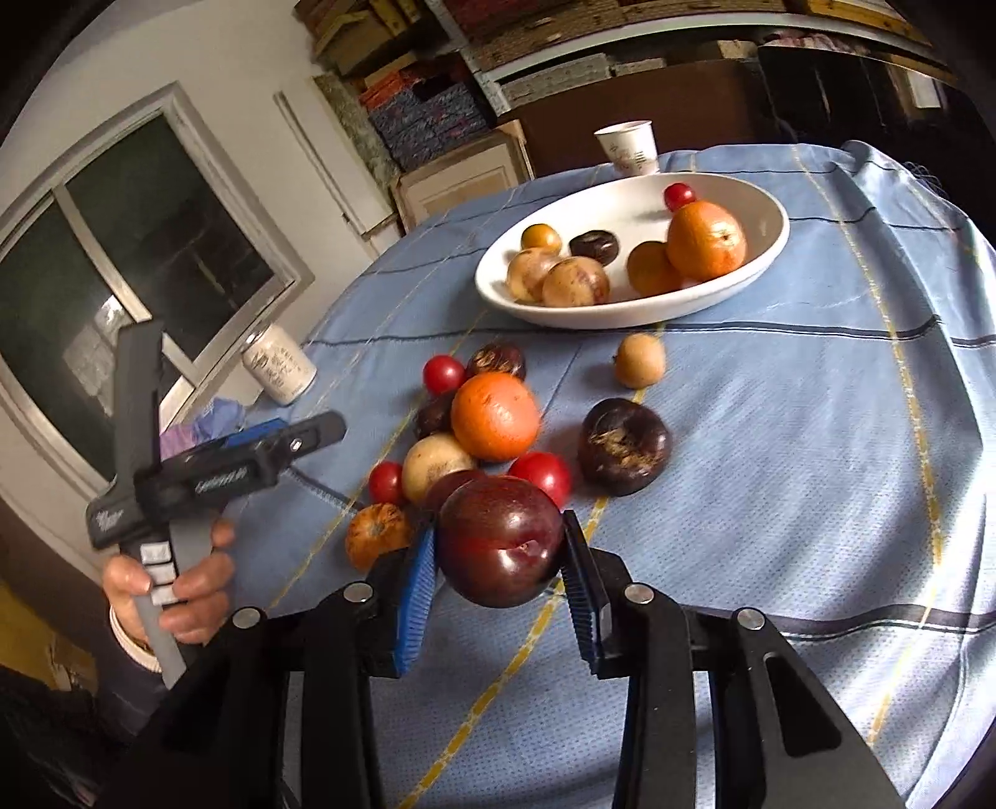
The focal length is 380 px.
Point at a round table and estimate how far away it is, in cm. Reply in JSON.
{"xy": [808, 436], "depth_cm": 13.2}
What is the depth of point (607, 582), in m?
0.085
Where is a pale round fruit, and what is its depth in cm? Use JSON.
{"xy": [436, 461], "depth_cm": 18.9}
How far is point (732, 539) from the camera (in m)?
0.126
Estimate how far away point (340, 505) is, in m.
0.244
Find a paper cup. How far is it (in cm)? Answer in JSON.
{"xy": [628, 147], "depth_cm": 35.1}
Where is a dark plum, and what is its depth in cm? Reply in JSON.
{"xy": [500, 542], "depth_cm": 9.9}
